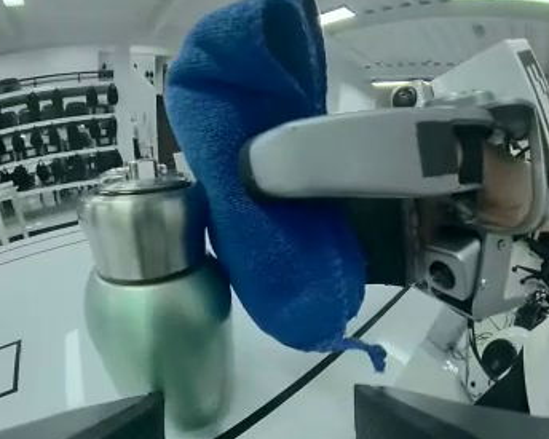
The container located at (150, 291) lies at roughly 91mm from the camera.
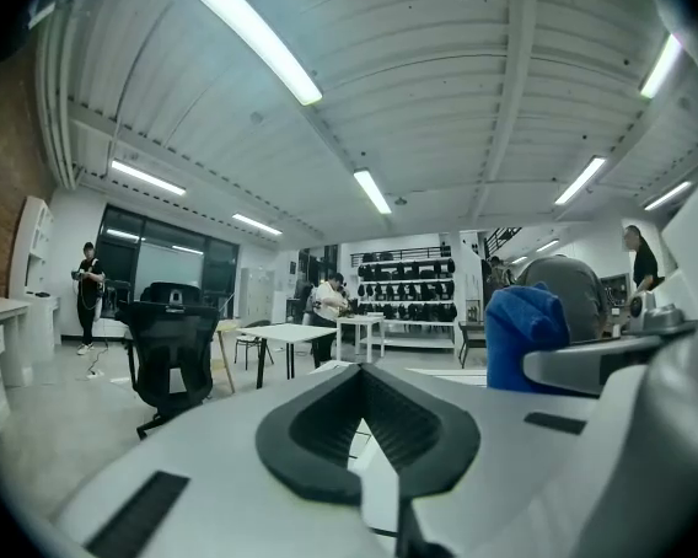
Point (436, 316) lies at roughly 3424mm from the camera.
